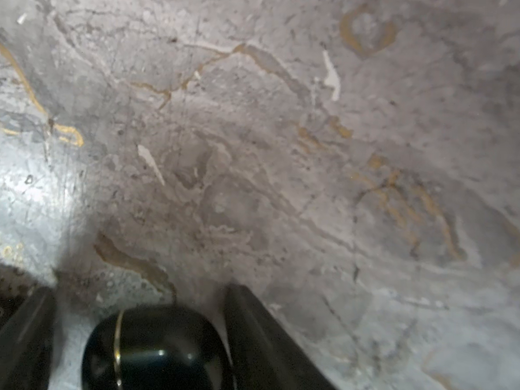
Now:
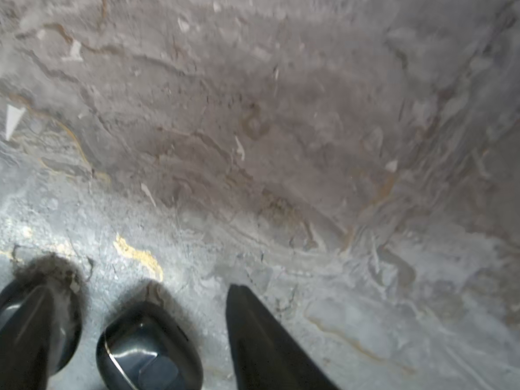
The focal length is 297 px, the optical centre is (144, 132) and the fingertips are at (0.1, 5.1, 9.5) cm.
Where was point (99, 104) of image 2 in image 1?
out of view
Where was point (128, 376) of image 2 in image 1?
out of view
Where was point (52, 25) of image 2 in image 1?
out of view
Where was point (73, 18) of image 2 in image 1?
out of view
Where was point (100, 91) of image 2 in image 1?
out of view
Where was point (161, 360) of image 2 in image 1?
out of view
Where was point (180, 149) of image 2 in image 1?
[212, 79]
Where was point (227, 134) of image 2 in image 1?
[306, 48]
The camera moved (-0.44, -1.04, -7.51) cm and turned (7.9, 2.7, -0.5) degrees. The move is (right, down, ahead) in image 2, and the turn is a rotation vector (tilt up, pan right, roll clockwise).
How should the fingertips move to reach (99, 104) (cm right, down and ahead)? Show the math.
Same point in image 1: out of view, so can't triangulate
Depth ~ 16.1 cm
Right of the camera = (x - centre x) * depth / focal length = (99 - 144) * 16.1 / 297 = -2.4 cm
Down from the camera = (y - centre y) * depth / focal length = (104 - 132) * 16.1 / 297 = -1.5 cm
Offset = (right, down, depth) - fingertips = (-2.4, -1.5, 16.1) - (0.1, 5.1, 9.5) = (-2.5, -6.6, 6.6) cm
Is that point where the fingertips would close? no
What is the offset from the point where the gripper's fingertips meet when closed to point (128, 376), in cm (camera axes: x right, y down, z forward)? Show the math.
Same point in image 1: out of view, so can't triangulate
Depth ~ 14.5 cm
Right of the camera ~ -0.8 cm
Down from the camera ~ 11.1 cm
Offset = (right, down, depth) - fingertips = (-0.8, 11.1, 14.5) - (0.1, 5.1, 9.5) = (-0.9, 6.0, 5.0) cm
Is that point where the fingertips would close? no
